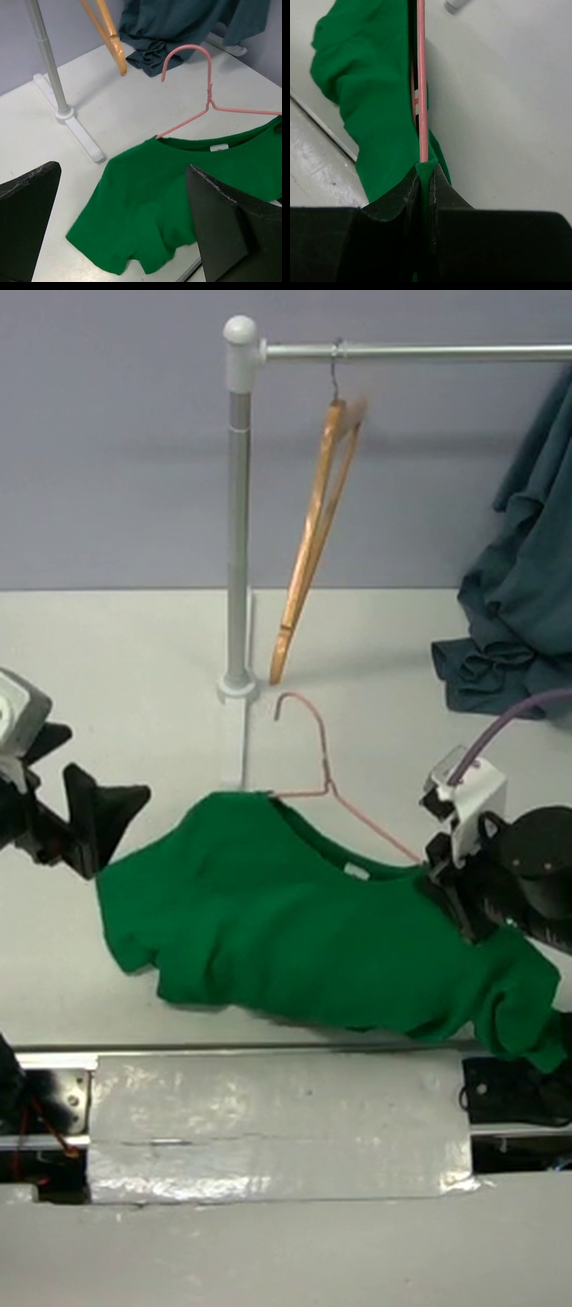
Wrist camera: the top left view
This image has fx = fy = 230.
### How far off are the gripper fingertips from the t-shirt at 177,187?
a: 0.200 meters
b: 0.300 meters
b

